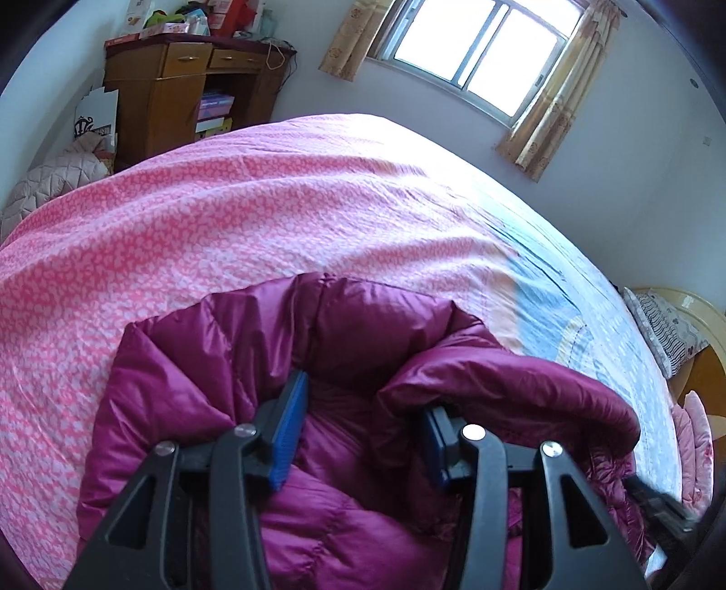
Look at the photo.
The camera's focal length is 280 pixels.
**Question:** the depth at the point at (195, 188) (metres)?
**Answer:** 0.160 m

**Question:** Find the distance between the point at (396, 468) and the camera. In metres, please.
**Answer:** 0.095 m

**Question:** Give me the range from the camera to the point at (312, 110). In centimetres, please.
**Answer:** 142.8 cm

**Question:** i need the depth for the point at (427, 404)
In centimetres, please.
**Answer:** 9.0 cm

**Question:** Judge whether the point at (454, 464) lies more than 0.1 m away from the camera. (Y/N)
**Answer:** N

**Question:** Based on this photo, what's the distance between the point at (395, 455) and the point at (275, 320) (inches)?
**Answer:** 2.8 in

